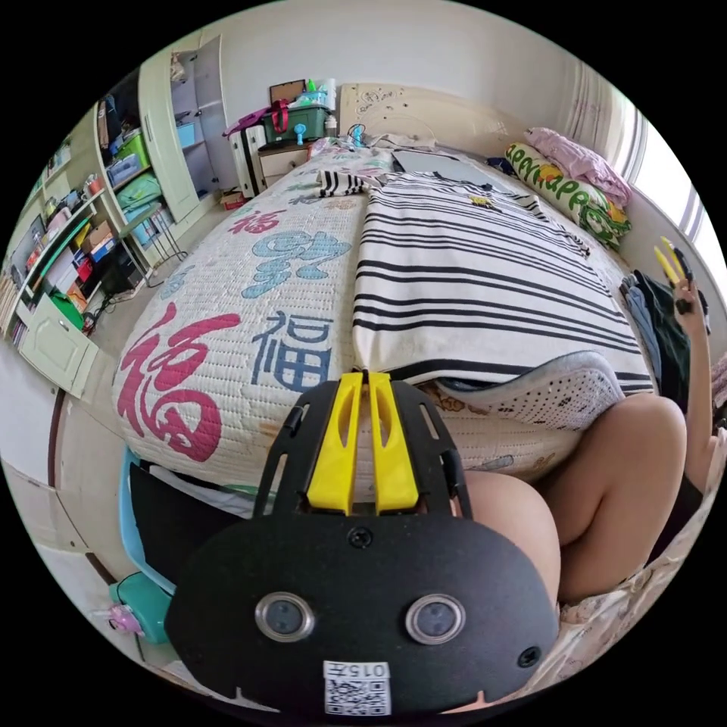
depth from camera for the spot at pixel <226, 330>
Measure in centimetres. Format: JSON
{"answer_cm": 25.3}
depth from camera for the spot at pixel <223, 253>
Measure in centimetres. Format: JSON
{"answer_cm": 35.7}
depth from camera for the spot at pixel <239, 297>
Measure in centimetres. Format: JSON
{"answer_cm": 29.1}
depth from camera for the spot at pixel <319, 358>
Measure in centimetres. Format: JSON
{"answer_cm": 24.8}
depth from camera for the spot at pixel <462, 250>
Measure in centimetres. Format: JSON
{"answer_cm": 35.1}
